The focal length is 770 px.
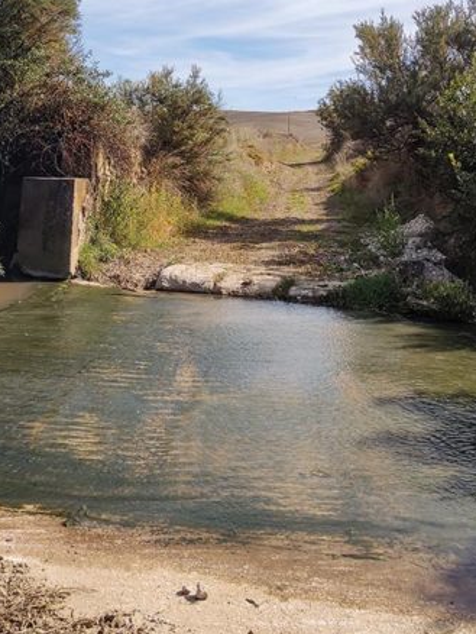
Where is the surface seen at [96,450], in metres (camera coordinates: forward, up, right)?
(6.11, -1.02, -1.10)

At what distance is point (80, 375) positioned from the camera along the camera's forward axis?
821cm

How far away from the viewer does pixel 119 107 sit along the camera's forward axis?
15.8 metres

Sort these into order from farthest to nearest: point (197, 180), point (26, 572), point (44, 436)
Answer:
point (197, 180) → point (44, 436) → point (26, 572)

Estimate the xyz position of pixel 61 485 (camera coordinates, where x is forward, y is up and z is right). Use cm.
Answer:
(544, -114, -122)

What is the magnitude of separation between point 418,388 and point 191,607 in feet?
16.2

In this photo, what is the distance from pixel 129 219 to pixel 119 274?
2.41 metres

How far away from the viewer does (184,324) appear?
1080 centimetres

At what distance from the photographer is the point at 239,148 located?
91.4 feet

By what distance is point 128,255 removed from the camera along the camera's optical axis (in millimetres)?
15702

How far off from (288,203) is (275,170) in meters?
7.93

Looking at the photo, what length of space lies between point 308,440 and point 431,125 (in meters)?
14.9

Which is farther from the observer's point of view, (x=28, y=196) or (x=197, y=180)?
(x=197, y=180)

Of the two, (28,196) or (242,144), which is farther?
(242,144)

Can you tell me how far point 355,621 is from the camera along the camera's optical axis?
3708mm

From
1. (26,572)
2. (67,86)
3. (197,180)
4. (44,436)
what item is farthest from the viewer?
(197,180)

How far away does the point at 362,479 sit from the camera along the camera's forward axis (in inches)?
227

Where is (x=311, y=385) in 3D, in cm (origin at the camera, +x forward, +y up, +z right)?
(811, -69, 76)

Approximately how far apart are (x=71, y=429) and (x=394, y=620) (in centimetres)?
355

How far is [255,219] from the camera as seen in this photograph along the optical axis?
2174cm

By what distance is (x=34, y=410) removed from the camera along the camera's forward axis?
23.1 feet

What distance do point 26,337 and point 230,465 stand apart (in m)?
4.75
